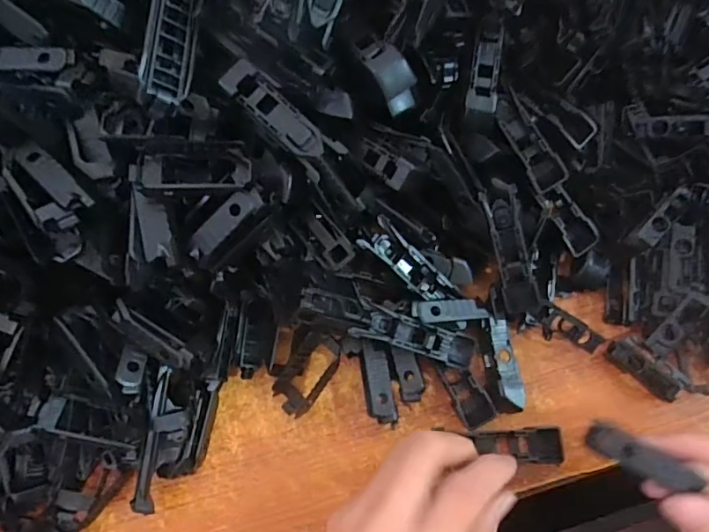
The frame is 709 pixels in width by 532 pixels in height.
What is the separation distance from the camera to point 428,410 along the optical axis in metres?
0.286

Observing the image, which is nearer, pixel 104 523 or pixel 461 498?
pixel 461 498

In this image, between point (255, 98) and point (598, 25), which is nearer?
point (255, 98)

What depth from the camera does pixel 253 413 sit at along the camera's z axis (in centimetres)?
29.6

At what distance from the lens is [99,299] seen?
0.886 ft

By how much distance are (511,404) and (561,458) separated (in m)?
0.040

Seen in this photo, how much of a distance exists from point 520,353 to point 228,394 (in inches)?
6.71

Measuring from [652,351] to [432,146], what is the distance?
6.43 inches

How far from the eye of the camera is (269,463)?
0.287 metres

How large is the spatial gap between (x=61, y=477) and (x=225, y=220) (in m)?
0.169

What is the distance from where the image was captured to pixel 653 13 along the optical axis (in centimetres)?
26.3

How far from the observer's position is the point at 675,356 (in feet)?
0.878

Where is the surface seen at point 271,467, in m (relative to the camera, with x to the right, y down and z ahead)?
(-0.045, 0.111, 0.286)

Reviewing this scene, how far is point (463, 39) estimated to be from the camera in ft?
0.856

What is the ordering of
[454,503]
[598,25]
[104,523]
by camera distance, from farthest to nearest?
[104,523]
[598,25]
[454,503]

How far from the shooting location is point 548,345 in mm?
289

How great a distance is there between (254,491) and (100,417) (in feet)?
0.292

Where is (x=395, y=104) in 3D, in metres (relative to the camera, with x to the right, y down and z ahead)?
(0.020, -0.078, 0.246)

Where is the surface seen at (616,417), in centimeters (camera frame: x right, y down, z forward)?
(14.7, 8.5, 27.4)

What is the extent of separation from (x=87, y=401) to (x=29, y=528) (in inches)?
2.93

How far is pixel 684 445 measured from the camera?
214 mm

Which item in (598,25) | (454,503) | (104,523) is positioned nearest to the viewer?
(454,503)
